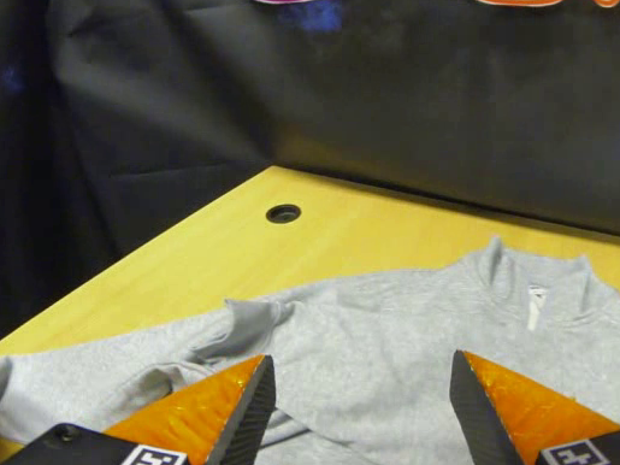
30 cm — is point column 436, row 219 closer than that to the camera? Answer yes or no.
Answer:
No.
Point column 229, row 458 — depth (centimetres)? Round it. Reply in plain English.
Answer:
The estimated depth of point column 229, row 458 from the camera is 9 cm.
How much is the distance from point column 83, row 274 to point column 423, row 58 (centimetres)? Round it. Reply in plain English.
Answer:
The 3D distance between point column 83, row 274 and point column 423, row 58 comes to 91 cm.
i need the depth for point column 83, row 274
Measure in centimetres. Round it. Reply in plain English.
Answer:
Seen from the camera, point column 83, row 274 lies at a depth of 85 cm.
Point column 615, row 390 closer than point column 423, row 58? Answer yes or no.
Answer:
Yes.
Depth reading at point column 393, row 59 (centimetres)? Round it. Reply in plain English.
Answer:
The distance from the camera to point column 393, row 59 is 45 cm.
